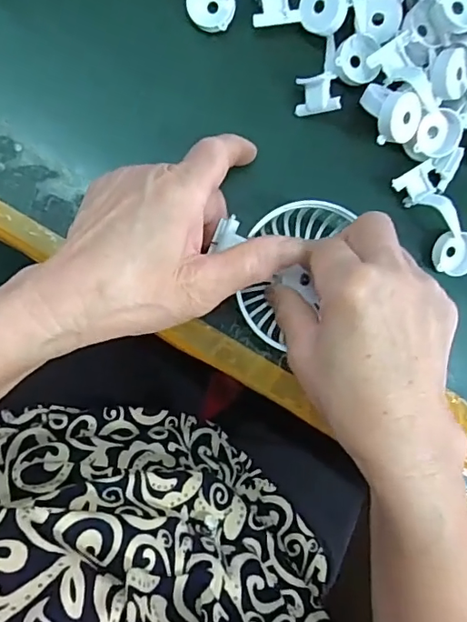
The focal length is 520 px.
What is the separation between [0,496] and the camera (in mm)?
342

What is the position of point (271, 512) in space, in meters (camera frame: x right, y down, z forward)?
(0.032, 0.171, 0.442)

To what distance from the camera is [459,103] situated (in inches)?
12.59

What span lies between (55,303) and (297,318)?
125 millimetres

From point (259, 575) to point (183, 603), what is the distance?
0.068 m

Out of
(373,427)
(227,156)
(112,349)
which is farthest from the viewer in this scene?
(112,349)

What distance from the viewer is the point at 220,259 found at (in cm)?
26.3

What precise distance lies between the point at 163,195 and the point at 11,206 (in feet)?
0.385

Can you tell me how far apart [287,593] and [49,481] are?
17.3 centimetres

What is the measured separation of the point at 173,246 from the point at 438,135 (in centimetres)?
19.1

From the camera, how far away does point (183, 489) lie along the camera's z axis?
351 mm

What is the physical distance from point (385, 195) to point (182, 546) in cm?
24.7

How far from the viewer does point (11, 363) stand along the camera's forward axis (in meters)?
0.246

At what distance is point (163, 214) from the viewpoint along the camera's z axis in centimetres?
25.0

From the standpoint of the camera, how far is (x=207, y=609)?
26.5 centimetres

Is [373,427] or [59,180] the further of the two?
[59,180]

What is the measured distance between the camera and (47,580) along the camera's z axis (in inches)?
8.90

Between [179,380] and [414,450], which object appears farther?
[179,380]

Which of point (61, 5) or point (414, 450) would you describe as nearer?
point (414, 450)

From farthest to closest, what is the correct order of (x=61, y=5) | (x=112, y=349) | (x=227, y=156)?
(x=112, y=349) > (x=61, y=5) > (x=227, y=156)

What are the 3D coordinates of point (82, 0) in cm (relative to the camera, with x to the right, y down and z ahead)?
(-9.1, -18.6, 31.5)

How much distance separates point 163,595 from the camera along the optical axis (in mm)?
268

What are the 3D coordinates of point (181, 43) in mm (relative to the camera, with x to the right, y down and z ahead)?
(-32, -165, 324)
